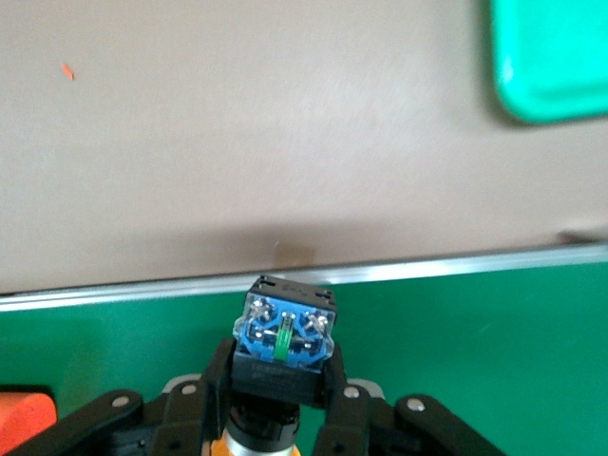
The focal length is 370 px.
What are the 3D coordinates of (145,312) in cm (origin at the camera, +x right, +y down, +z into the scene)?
(-8.8, 4.5, 20.0)

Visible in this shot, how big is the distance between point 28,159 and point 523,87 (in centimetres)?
34.1

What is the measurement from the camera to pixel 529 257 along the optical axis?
0.197 m

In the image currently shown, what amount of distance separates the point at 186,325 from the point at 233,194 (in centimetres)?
10.0

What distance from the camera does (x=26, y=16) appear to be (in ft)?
0.819

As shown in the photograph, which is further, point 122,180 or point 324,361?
point 122,180

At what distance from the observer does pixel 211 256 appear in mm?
268

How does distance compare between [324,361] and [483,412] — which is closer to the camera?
[324,361]

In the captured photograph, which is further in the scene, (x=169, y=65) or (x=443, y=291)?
(x=169, y=65)

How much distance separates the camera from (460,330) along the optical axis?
0.195 meters

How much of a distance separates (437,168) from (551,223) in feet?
0.294

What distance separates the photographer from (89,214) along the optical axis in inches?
10.53

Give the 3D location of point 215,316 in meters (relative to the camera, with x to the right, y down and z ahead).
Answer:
(-0.049, 0.047, 0.199)

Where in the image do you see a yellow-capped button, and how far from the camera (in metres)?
(282, 336), 0.132 metres

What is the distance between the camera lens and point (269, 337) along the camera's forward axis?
133 mm

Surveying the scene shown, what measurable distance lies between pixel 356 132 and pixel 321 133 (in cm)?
2.4

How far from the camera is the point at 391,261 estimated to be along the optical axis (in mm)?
264

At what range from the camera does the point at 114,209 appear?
266 millimetres
